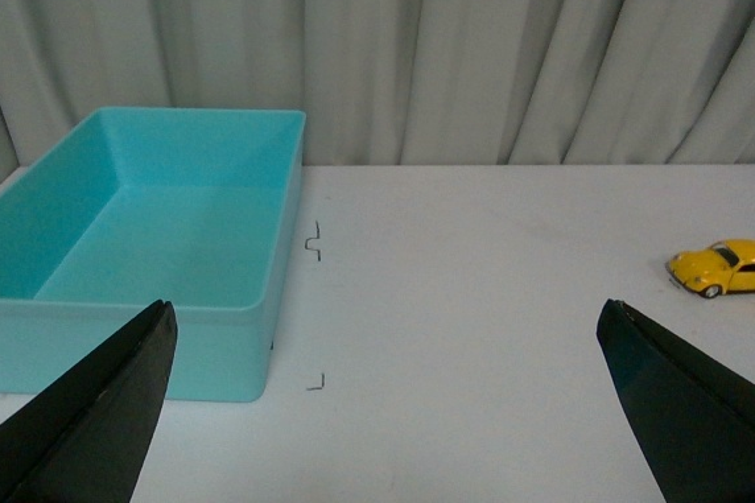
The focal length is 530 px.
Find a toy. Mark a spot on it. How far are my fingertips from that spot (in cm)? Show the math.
Where the fingertips would meet: at (378, 304), depth ≈ 10.2 cm
Toy: at (716, 267), depth ≈ 46.4 cm
Ahead = object depth - fingertip depth = 46.4 - 10.2 = 36.2 cm
Right of the fingertips ≈ 33.3 cm
Down from the fingertips ≈ 4.4 cm
Total distance = √(ahead² + right² + down²) = √(36.2² + 33.3² + 4.4²) = 49.4 cm
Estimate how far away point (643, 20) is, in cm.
54.4
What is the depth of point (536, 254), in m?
0.537
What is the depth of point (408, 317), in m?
0.451
